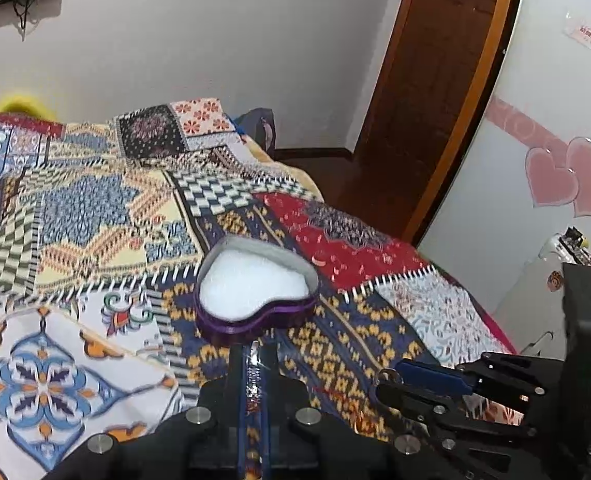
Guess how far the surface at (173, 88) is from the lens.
128.3 cm, roughly.
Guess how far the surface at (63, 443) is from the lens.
10.8 cm, roughly.
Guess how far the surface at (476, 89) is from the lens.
90.8 cm, roughly.
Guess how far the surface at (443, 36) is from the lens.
145.1 cm, roughly.
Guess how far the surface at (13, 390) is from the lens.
11.6 cm, roughly.
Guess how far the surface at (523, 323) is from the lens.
73.9 cm, roughly.
